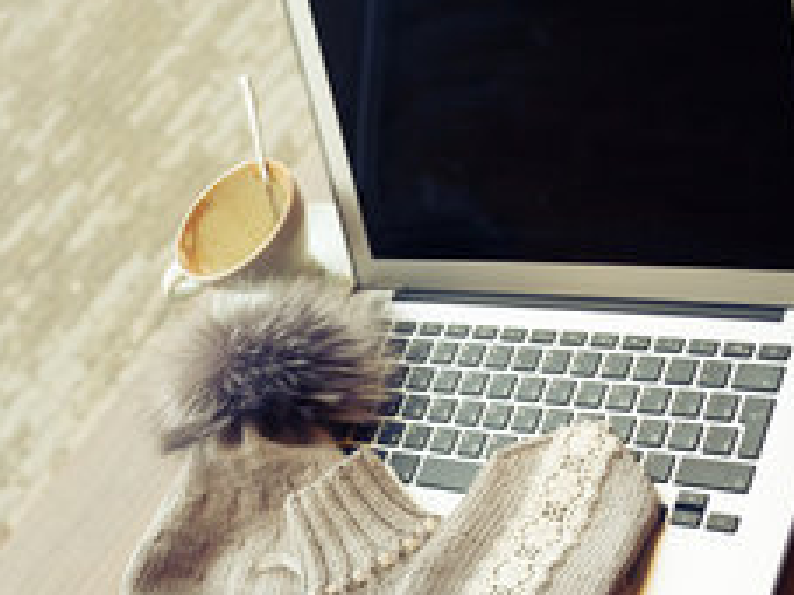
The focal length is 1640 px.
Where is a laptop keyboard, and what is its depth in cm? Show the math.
Position in the image: (578, 383)
Edge pixels: (390, 393), (771, 414)
Apparent size = √((771 − 390)² + (414 − 393)²) = 382 px
Actual size ≈ 21.5 cm
Distance from the camera = focal length × actual size / apparent size = 1640 × 21.5 / 382 = 92.3 cm
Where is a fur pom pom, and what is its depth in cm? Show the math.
Position in the image: (278, 369)
Edge pixels: (162, 407), (383, 334)
Apparent size = √((383 − 162)² + (407 − 334)²) = 233 px
Actual size ≈ 13.7 cm
Distance from the camera = focal length × actual size / apparent size = 1640 × 13.7 / 233 = 96.4 cm
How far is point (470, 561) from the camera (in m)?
0.87
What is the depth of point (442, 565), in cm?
86.1
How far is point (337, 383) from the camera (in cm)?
96.1
